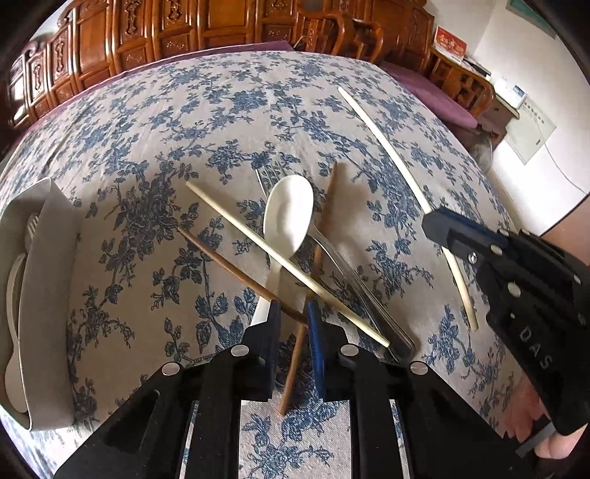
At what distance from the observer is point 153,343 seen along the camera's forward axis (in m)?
0.12

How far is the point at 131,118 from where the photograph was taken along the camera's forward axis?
21.5 cm

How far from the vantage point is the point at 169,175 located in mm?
176

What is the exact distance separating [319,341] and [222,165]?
16.9cm

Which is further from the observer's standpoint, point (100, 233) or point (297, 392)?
point (100, 233)

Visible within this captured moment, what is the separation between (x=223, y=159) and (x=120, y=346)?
0.18 m

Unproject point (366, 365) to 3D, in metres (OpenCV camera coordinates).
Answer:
(0.025, 0.041, 0.070)

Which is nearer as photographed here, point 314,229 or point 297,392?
point 297,392

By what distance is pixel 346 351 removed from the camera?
0.258 feet

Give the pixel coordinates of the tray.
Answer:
(44, 294)

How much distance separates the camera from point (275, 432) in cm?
10.4

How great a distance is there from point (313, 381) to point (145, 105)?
39.1 cm

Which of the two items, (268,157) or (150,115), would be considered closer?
(268,157)

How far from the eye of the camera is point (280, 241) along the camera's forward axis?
0.15 m

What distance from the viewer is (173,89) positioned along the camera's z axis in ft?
0.84

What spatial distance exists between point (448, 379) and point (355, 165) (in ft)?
0.69

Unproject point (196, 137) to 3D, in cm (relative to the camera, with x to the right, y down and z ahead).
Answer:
(-10.3, -12.0, 20.1)

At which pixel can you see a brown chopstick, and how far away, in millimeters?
(295, 355), 127 millimeters

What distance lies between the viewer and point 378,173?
0.21m
